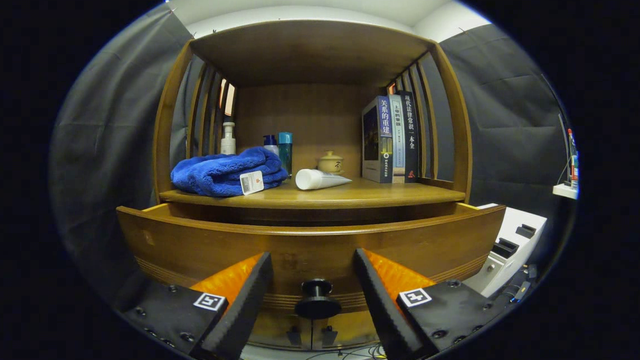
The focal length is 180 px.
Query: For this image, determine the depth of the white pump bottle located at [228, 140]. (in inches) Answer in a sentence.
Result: The depth is 18.9 inches.
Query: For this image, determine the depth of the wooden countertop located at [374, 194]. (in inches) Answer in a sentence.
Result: The depth is 11.7 inches.
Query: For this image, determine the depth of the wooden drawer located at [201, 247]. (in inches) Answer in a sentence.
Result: The depth is 5.7 inches.
